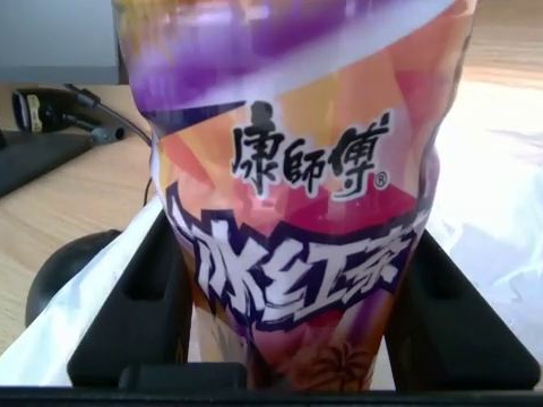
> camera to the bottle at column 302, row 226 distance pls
Around 6.3cm.
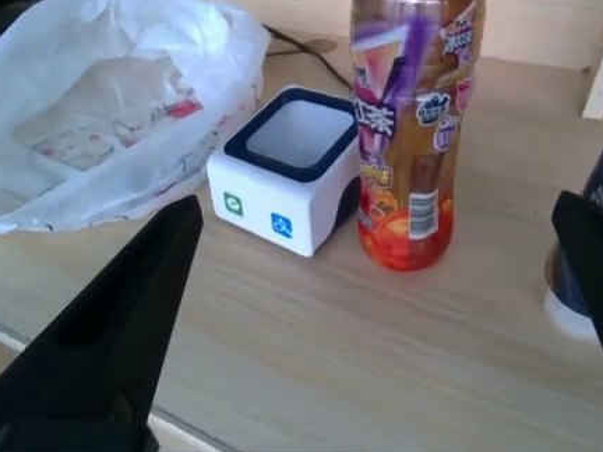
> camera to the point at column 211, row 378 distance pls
Around 27.6cm.
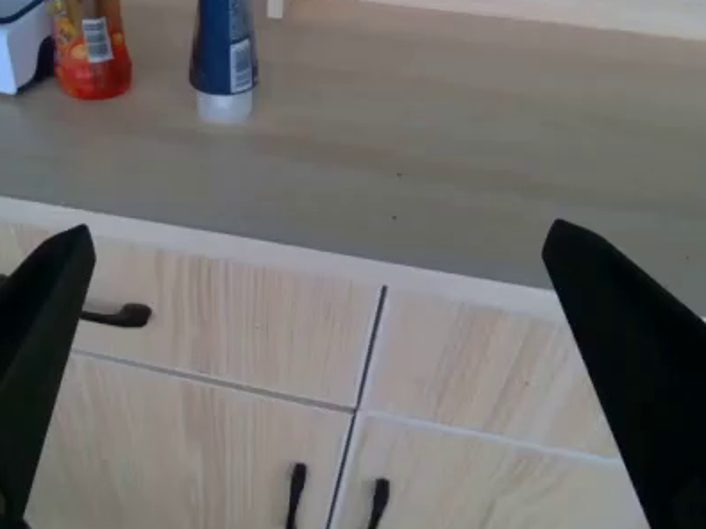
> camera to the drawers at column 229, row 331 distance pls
Around 43.4cm.
